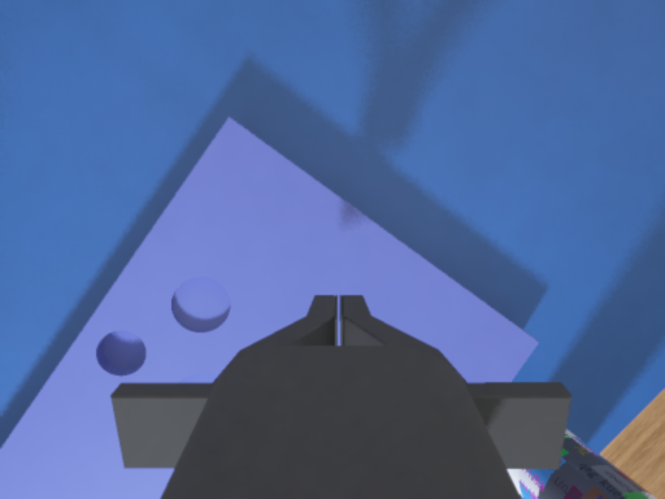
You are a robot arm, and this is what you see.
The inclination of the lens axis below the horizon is 79 deg.
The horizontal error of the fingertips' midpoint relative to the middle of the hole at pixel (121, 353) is 0.09 metres.
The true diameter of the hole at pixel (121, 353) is 0.02 metres.
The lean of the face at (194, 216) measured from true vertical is 90 deg.
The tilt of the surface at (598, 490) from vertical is 0 deg.
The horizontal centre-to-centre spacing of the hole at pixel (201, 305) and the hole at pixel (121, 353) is 0.04 metres.
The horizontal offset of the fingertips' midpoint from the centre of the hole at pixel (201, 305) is 0.06 metres.
